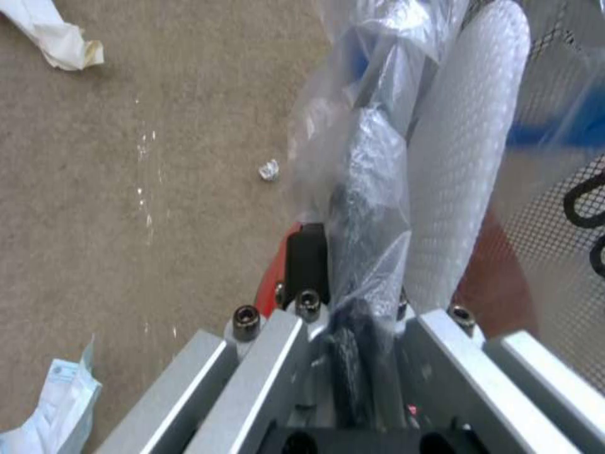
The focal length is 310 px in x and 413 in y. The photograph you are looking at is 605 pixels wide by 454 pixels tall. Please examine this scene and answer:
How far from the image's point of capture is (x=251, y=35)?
0.619 meters

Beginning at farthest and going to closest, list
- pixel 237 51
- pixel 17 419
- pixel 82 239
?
pixel 237 51, pixel 82 239, pixel 17 419

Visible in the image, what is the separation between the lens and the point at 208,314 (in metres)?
0.424

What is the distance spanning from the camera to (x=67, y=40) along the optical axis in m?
0.479

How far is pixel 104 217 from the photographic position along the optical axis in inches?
17.05

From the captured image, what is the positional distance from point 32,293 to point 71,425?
14.4cm

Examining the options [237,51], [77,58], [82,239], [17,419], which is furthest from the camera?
[237,51]

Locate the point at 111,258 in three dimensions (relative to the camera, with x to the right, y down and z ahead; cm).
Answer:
(-26.0, 3.3, 41.8)

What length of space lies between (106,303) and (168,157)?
185mm

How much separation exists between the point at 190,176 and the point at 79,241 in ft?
0.532

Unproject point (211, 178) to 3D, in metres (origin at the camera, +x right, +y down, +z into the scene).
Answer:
(-0.145, -0.057, 0.492)

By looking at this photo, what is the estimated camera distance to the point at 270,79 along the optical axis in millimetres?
594

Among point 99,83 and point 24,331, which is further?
point 99,83

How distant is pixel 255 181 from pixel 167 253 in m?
0.159

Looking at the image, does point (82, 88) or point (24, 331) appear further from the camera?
point (82, 88)

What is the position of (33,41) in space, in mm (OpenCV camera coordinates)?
(-434, -223, 493)

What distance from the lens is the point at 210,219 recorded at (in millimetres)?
470

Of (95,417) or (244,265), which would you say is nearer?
(95,417)

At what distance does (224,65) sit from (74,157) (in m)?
0.274

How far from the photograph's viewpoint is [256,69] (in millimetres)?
593

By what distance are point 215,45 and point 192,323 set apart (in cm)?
39.7

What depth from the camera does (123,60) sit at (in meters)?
0.525

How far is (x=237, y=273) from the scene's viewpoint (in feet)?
1.484
